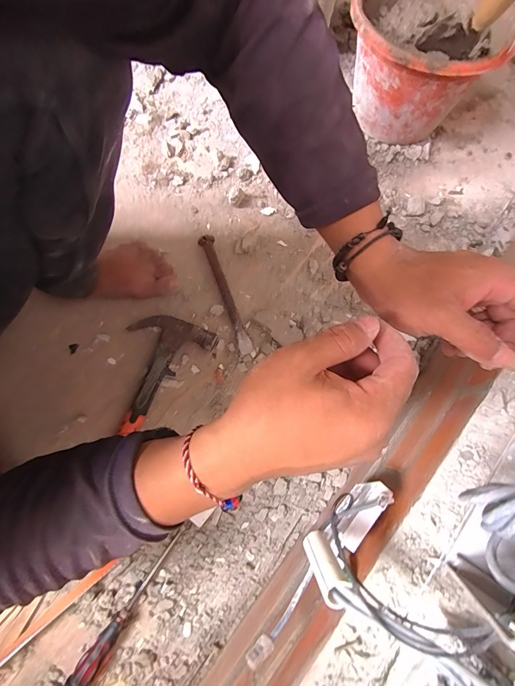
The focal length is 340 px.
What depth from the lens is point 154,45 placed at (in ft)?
0.665

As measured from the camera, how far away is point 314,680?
0.265 meters

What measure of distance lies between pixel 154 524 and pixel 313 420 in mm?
113

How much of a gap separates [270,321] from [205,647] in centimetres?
44.4

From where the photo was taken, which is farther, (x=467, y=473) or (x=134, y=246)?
(x=134, y=246)

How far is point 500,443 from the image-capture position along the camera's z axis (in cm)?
29.8

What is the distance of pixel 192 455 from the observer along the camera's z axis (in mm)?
186

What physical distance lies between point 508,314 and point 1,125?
0.355m

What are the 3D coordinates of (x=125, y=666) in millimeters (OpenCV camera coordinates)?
(-166, 407, 424)

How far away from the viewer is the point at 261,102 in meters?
0.233

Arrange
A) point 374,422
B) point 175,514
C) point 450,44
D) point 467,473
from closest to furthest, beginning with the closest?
point 374,422
point 175,514
point 467,473
point 450,44

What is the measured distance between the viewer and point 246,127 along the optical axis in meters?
0.269

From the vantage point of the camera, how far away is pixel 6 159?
222mm

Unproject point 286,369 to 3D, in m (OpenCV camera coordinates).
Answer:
(0.016, 0.015, 0.187)

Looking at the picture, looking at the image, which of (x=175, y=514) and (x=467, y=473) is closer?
(x=175, y=514)

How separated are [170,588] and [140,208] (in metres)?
0.584

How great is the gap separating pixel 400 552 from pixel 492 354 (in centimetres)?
18.5

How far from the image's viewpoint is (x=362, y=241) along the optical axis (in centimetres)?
24.0

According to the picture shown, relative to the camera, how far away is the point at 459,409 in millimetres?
352

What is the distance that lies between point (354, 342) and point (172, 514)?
0.483ft

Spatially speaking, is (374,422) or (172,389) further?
(172,389)

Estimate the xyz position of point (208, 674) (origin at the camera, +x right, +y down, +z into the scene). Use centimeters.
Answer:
(-6.2, 42.0, 42.7)

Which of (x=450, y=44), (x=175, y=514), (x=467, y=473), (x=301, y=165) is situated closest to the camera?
(x=175, y=514)
